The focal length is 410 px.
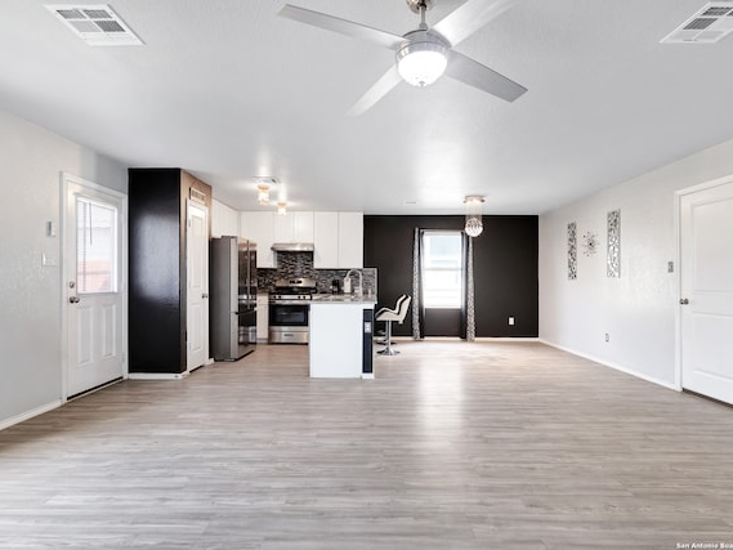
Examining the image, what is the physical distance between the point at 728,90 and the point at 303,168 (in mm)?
3657

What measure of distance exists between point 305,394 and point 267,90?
9.15 ft

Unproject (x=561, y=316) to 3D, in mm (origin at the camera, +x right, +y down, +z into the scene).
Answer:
(3353, 709, 6985)

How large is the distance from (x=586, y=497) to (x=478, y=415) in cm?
135

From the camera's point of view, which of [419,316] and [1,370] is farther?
[419,316]

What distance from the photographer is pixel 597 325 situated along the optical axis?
5.85m

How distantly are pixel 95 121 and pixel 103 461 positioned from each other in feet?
8.36

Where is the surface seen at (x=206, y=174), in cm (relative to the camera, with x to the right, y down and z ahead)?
(-192, -121, 498)

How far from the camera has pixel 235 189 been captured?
19.1 feet

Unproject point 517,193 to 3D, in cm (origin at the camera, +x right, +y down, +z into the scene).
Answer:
(220, -118, 592)

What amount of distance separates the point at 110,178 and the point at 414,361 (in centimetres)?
435

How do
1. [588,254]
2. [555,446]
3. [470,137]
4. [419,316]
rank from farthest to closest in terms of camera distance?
[419,316], [588,254], [470,137], [555,446]

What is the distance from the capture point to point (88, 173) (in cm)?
409

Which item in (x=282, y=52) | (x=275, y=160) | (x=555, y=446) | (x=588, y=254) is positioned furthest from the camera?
(x=588, y=254)

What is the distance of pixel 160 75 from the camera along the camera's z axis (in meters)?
2.52

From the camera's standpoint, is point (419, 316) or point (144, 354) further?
point (419, 316)

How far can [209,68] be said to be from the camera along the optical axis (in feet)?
8.00

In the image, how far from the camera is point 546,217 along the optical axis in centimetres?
761

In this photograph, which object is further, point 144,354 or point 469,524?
point 144,354

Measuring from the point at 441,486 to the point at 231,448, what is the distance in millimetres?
1409

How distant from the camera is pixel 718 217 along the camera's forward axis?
12.5 feet

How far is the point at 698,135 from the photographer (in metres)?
3.49

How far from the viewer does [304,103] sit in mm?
2908
